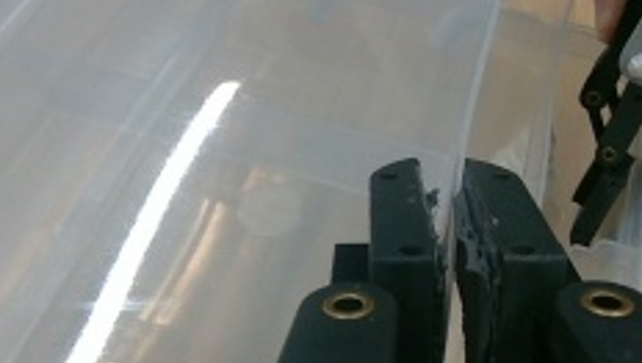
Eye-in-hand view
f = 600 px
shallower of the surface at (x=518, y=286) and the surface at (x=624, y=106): surface at (x=518, y=286)
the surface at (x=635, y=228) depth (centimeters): 19.8
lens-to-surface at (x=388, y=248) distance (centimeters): 8.6
